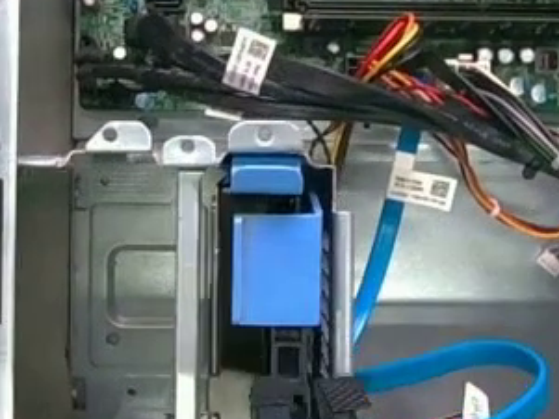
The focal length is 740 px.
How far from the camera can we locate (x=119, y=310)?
0.330 metres

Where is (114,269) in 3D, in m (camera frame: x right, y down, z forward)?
(-0.073, 0.026, 0.329)

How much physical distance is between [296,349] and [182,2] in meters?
0.174

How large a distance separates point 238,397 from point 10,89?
90 millimetres

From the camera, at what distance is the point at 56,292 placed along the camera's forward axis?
29.5cm

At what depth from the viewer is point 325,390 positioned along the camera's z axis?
0.160 meters

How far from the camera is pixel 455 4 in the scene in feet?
0.994

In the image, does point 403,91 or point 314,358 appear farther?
point 403,91

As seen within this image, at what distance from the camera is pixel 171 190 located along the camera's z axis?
326 millimetres

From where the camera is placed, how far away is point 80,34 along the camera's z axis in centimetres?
30.4

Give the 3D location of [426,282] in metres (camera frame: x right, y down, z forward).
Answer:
(0.065, 0.032, 0.338)

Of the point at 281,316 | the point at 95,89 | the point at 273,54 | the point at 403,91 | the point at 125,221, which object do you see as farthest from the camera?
the point at 125,221

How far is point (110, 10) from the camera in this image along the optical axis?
0.306 metres

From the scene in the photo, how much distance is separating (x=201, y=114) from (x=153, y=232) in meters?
0.057

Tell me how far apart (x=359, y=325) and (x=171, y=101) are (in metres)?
0.124

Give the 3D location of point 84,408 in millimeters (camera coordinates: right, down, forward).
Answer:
(-86, 87, 332)

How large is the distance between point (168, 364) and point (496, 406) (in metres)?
0.149

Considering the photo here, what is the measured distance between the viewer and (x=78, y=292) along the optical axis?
0.329 meters

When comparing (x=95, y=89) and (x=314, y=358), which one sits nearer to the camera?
(x=314, y=358)

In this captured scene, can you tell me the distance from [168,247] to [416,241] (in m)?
0.111

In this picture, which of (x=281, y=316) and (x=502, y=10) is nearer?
(x=281, y=316)

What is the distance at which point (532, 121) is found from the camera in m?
0.259

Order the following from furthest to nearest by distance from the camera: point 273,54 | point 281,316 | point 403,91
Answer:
point 403,91
point 273,54
point 281,316
